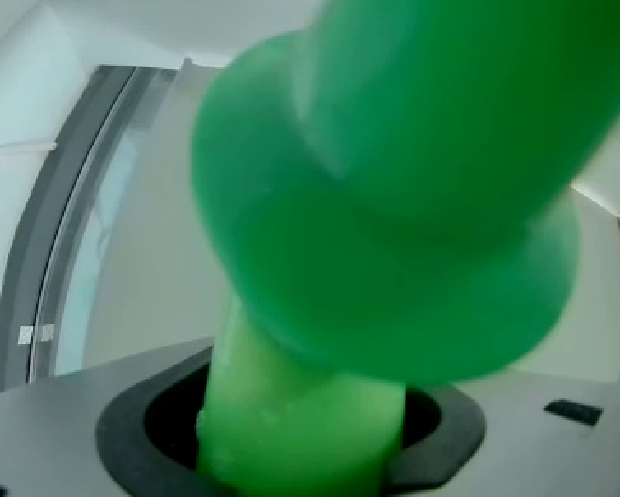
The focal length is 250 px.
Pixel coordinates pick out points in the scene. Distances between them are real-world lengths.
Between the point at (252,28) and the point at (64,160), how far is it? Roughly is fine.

approx. 15 inches

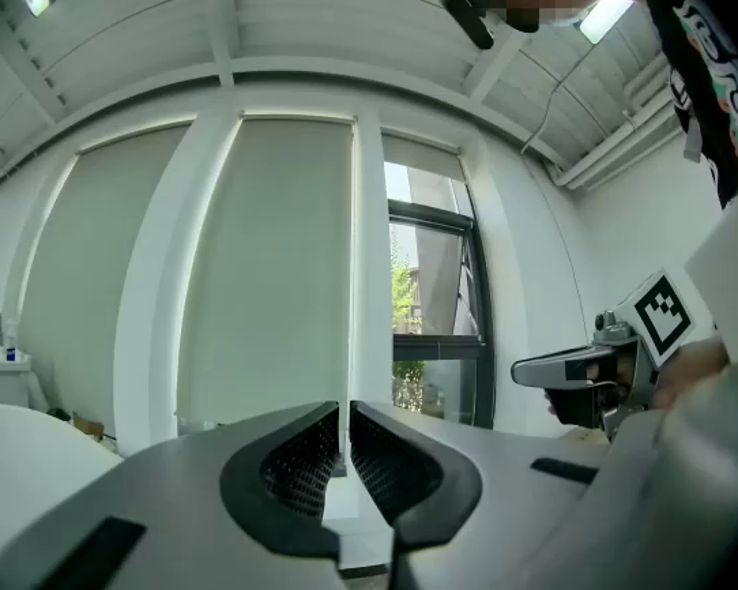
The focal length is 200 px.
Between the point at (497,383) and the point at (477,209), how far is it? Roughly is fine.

approx. 50 inches

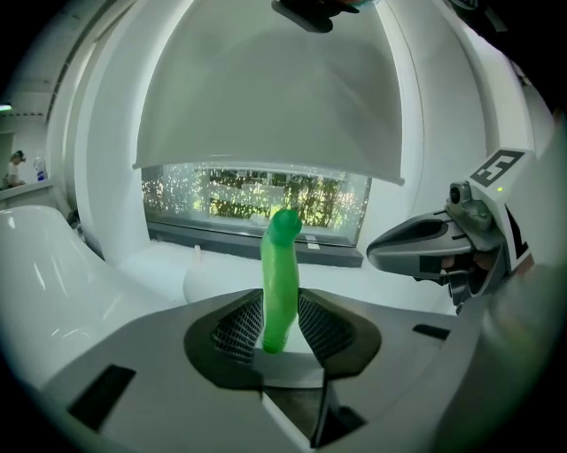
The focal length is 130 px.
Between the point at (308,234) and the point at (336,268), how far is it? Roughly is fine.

approx. 8 inches

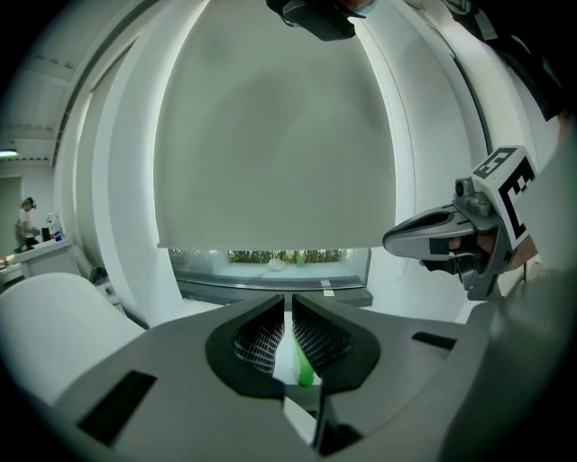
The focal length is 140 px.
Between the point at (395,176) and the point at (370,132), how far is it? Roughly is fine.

approx. 5 inches

